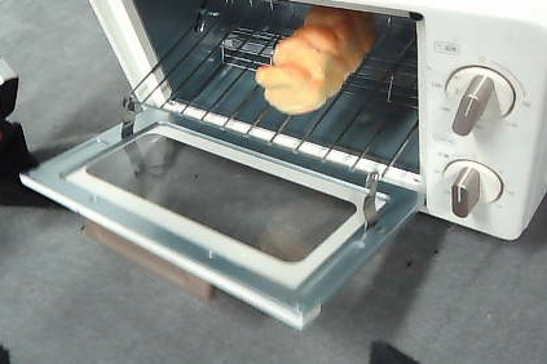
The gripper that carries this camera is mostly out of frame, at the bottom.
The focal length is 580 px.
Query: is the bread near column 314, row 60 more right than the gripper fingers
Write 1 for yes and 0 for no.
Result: 1
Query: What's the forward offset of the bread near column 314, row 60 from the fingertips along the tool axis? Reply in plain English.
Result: To be level with the bread near column 314, row 60, the gripper must still advance 333 millimetres.
